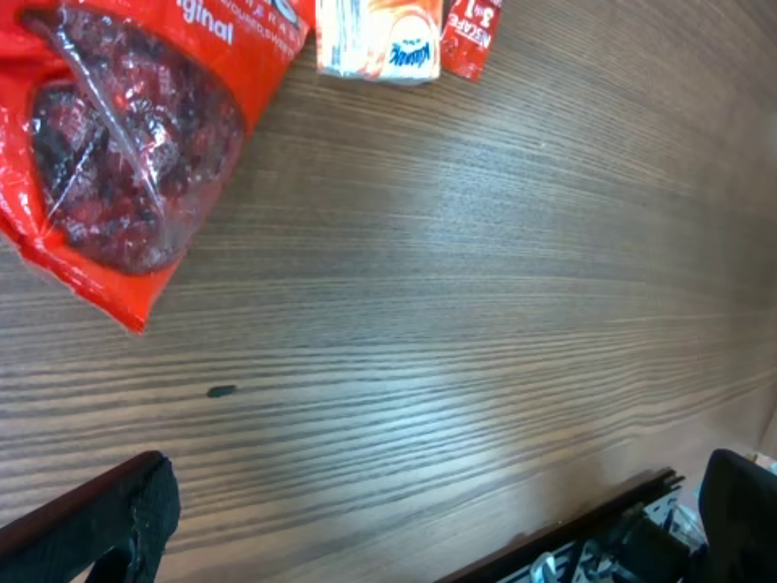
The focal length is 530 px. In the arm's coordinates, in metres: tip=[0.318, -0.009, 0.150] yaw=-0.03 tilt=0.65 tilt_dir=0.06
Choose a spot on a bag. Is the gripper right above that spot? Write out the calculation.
Bag: pixel (94, 99)
Going straight down, the gripper lands at: (195, 244)
Offset right in the image ≈ -0.030 m
Offset up in the image ≈ 0.060 m
Image right, in the arm's axes = (cos(yaw), sin(yaw)) = (cos(-0.03), sin(-0.03)) = (1.000, -0.030)
Image up, in the arm's axes = (-sin(yaw), cos(yaw)) = (0.030, 1.000)
Move = offset right × image right + offset up × image up = -0.030 × (1.000, -0.030) + 0.060 × (0.030, 1.000) = (-0.028, 0.061) m
Goal = tip + move = (0.318, -0.009) + (-0.028, 0.061) = (0.290, 0.052) m
Length of the move = √((-0.028)² + 0.061²) = 0.067 m
Lined up (within 0.02 m)? 0.067 ≥ 0.02, so no
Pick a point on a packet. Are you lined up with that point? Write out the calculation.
Packet: pixel (376, 33)
Going straight down, the gripper lands at: (195, 244)
Offset right in the image ≈ 0.069 m
Offset up in the image ≈ 0.081 m
Image right, in the arm's axes = (cos(yaw), sin(yaw)) = (cos(-0.03), sin(-0.03)) = (1.000, -0.030)
Image up, in the arm's axes = (-sin(yaw), cos(yaw)) = (0.030, 1.000)
Move = offset right × image right + offset up × image up = 0.069 × (1.000, -0.030) + 0.081 × (0.030, 1.000) = (0.071, 0.079) m
Goal = tip + move = (0.318, -0.009) + (0.071, 0.079) = (0.389, 0.070) m
Length of the move = √(0.071² + 0.079²) = 0.106 m
Lined up (within 0.02 m)? 0.106 ≥ 0.02, so no
